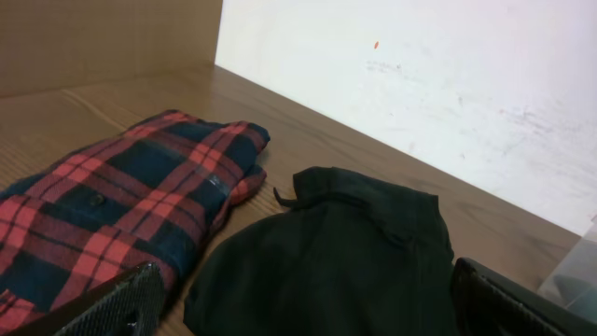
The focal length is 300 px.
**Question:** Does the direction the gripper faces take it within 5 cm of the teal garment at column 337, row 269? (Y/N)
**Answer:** N.

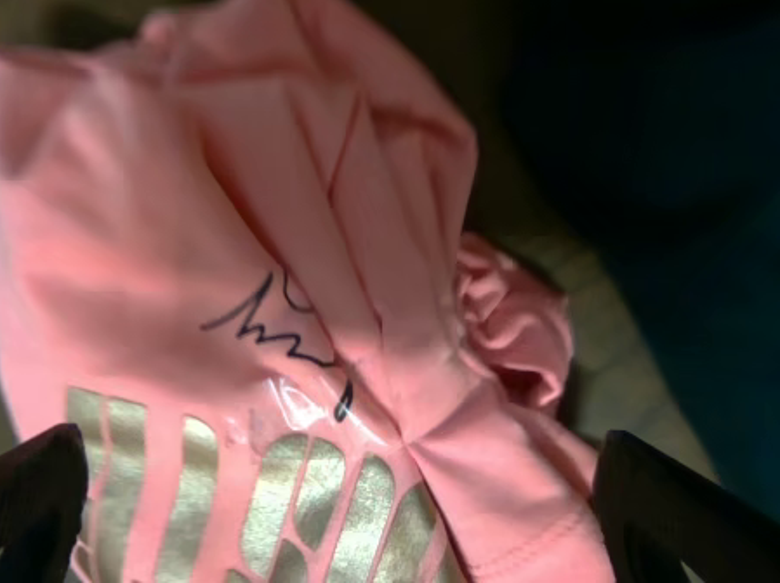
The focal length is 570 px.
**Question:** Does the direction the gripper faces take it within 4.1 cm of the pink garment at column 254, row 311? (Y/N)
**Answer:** Y.

